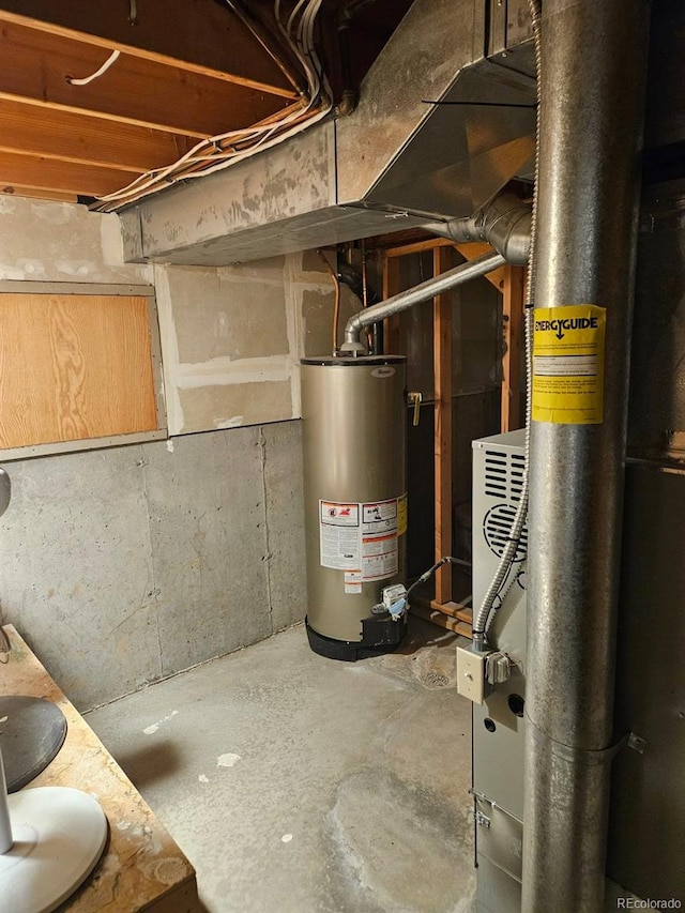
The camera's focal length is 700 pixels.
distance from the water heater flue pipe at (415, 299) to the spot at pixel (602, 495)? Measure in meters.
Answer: 1.58m
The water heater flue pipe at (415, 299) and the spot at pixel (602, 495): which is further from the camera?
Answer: the water heater flue pipe at (415, 299)
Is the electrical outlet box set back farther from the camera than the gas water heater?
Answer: no
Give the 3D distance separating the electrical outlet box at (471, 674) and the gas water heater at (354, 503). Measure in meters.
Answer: 1.39m
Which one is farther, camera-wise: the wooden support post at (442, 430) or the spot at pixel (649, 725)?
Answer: the wooden support post at (442, 430)
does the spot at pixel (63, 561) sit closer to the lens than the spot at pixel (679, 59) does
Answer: no
